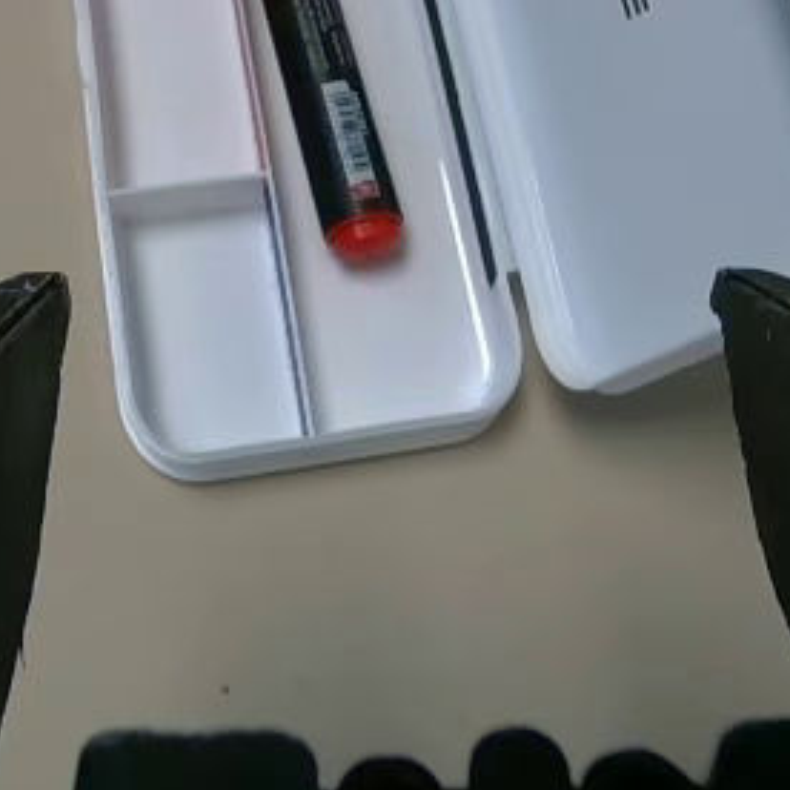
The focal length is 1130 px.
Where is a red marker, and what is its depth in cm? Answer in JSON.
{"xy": [350, 176], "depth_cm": 24.6}
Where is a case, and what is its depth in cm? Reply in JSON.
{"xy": [616, 84], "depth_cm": 22.2}
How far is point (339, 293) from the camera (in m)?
0.250
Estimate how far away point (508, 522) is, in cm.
24.2
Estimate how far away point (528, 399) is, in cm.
25.1
